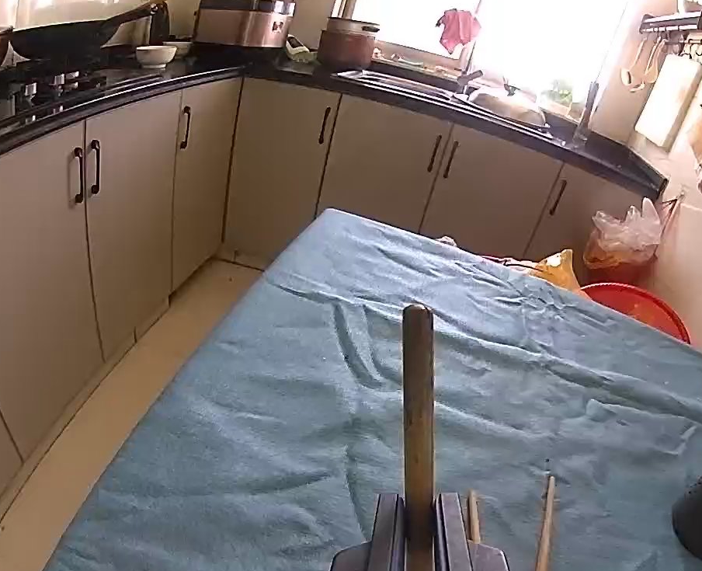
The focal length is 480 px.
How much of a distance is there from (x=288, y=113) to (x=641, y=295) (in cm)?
121.0

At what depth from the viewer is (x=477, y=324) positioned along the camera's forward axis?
1.639 feet

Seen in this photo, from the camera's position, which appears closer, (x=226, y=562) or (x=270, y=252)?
(x=226, y=562)

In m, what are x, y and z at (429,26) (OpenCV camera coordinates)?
(0.289, -1.146, 1.852)

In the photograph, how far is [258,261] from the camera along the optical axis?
1.847m

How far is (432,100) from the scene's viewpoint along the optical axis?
144.7 cm

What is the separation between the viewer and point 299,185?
5.443ft

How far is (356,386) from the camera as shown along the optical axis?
38.2cm

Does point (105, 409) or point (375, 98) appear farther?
point (375, 98)

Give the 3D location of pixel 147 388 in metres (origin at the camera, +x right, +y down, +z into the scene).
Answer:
(-0.591, 0.267, 1.262)

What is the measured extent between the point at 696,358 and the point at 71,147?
3.973 ft

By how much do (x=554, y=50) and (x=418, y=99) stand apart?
80.8 centimetres

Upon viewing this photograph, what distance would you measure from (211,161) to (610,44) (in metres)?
1.583

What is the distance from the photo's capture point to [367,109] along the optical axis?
1.477 m

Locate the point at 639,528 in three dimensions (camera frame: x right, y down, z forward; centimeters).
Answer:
(23.4, 19.1, 29.9)

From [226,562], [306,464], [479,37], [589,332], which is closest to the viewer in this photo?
[226,562]

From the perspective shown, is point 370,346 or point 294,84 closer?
point 370,346

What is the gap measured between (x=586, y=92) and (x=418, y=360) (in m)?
2.064

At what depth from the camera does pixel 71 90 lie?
36.90 inches

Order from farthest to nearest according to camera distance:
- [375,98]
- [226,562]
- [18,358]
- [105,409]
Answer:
1. [375,98]
2. [105,409]
3. [18,358]
4. [226,562]

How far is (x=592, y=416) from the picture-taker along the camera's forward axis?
410 mm

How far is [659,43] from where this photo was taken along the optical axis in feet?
4.618

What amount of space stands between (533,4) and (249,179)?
1.357m
